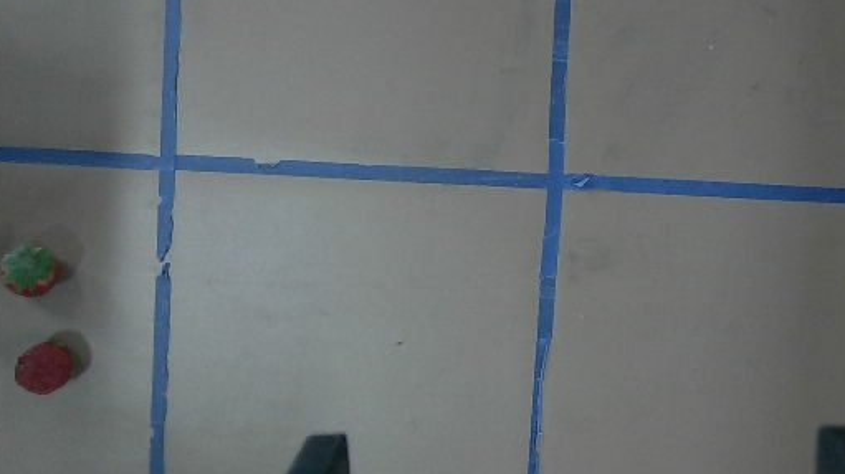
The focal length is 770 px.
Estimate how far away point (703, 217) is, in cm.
49.2
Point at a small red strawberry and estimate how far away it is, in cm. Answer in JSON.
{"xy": [30, 270], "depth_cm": 45.9}
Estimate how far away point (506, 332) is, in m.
0.493
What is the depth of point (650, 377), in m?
0.496
